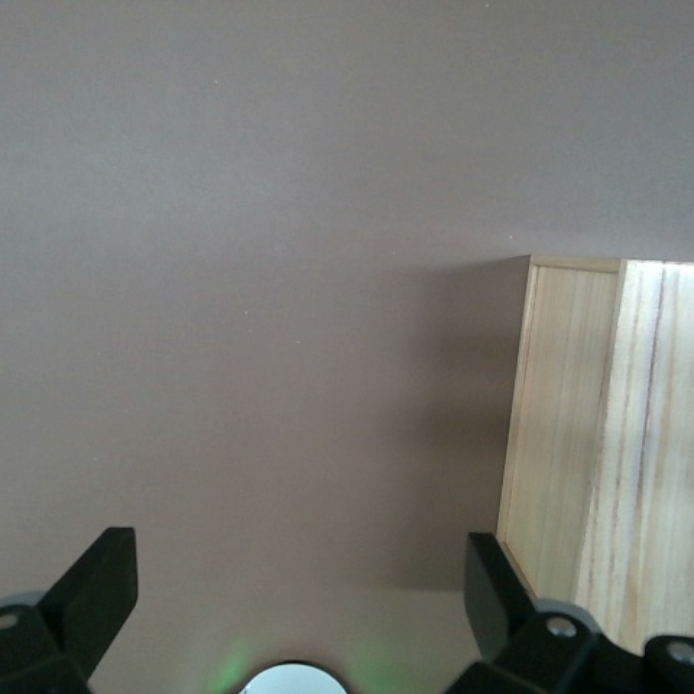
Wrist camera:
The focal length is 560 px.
Distance of the box located at (680, 463) from the gripper fingertips?
38.8 centimetres.

